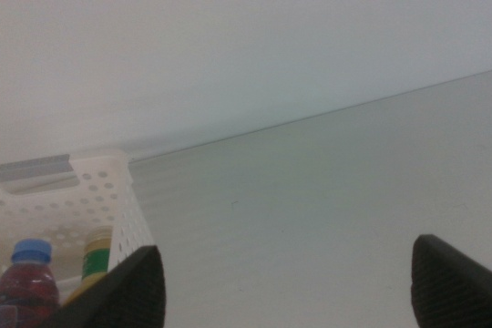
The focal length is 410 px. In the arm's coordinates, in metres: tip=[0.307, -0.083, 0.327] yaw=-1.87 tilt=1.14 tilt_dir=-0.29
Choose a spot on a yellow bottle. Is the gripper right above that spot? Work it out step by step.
Yellow bottle: at (95, 260)
Spot straight below the gripper: below the picture
Offset right in the picture ~ -0.205 m
Offset up in the picture ~ 0.172 m
Picture right, in the arm's axes = (cos(yaw), sin(yaw)) = (cos(-1.87), sin(-1.87)) = (-0.295, -0.956)
Picture up, in the arm's axes = (-sin(yaw), cos(yaw)) = (0.956, -0.295)
Move = offset right * picture right + offset up * picture up = -0.205 * (-0.295, -0.956) + 0.172 * (0.956, -0.295) = (0.225, 0.145) m
Goal = tip + move = (0.307, -0.083) + (0.225, 0.145) = (0.532, 0.062) m
Length of the move = sqrt(0.225**2 + 0.145**2) = 0.268 m
Lined up (within 0.02 m)? 0.268 >= 0.02, so no
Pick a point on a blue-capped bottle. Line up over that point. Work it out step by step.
Blue-capped bottle: at (27, 279)
Spot straight below the gripper: below the picture
Offset right in the picture ~ -0.229 m
Offset up in the picture ~ 0.122 m
Picture right, in the arm's axes = (cos(yaw), sin(yaw)) = (cos(-1.87), sin(-1.87)) = (-0.295, -0.956)
Picture up, in the arm's axes = (-sin(yaw), cos(yaw)) = (0.956, -0.295)
Move = offset right * picture right + offset up * picture up = -0.229 * (-0.295, -0.956) + 0.122 * (0.956, -0.295) = (0.184, 0.183) m
Goal = tip + move = (0.307, -0.083) + (0.184, 0.183) = (0.491, 0.100) m
Length of the move = sqrt(0.184**2 + 0.183**2) = 0.260 m
Lined up before the move (within 0.02 m)? 0.260 >= 0.02, so no
